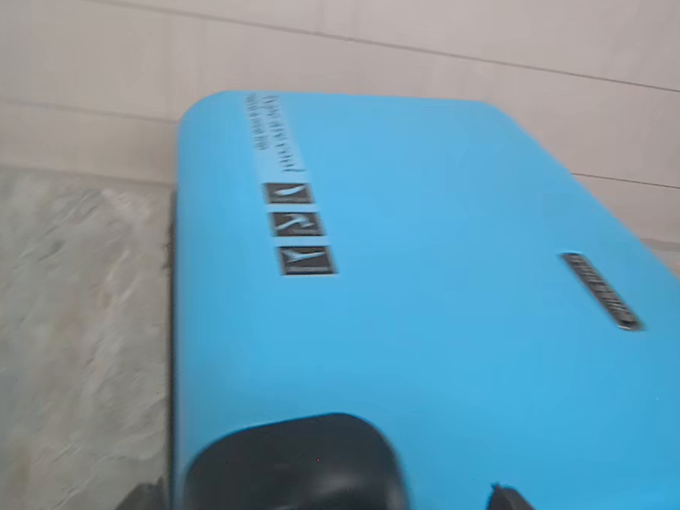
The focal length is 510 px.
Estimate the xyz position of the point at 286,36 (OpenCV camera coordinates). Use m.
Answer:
(-0.060, -0.220, 0.534)

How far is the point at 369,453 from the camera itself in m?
0.180

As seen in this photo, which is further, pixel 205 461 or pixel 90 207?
pixel 90 207

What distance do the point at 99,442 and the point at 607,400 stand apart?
1.149ft

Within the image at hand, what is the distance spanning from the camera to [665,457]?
0.211 m

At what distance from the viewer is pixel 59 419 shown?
401mm

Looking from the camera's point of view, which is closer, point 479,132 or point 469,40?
point 479,132

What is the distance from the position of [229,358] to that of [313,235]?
0.083 metres

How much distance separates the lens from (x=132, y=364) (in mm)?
444

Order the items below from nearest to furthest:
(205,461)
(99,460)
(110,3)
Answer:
(205,461) < (99,460) < (110,3)

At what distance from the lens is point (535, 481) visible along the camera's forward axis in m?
0.194

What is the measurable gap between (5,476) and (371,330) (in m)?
0.309

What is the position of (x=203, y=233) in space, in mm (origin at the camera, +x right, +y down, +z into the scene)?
(-71, -11, 261)

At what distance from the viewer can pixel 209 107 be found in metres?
0.353

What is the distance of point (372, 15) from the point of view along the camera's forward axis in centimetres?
52.7

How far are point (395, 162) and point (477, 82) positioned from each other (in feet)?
1.009

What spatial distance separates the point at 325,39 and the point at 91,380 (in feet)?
1.259

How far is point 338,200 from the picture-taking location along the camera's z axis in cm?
29.3

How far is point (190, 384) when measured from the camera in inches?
7.97

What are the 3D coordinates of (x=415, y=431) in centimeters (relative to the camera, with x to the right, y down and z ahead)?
(2.8, 6.1, 19.8)

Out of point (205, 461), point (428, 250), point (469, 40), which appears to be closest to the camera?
point (205, 461)

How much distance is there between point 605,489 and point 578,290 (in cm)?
10.2

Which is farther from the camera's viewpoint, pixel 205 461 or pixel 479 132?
pixel 479 132
